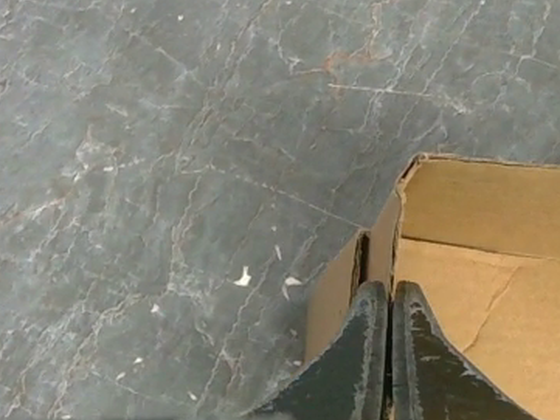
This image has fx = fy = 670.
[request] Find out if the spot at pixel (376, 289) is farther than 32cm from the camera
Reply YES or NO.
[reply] NO.
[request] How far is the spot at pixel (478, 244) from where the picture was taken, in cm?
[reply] Seen from the camera, the spot at pixel (478, 244) lies at a depth of 18.4cm.
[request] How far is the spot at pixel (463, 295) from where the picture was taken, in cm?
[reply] Seen from the camera, the spot at pixel (463, 295) lies at a depth of 18.4cm.
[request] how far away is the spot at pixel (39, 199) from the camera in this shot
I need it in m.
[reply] The estimated depth of the spot at pixel (39, 199) from the camera is 0.368m.
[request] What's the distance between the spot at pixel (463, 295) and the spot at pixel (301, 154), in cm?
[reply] The Euclidean distance from the spot at pixel (463, 295) to the spot at pixel (301, 154) measures 20.6cm.
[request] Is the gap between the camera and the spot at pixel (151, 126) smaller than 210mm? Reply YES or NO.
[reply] NO.
